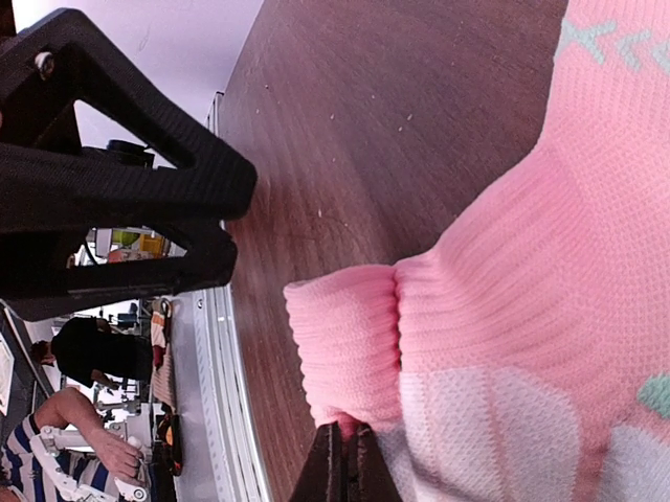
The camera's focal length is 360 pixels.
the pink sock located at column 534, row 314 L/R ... right
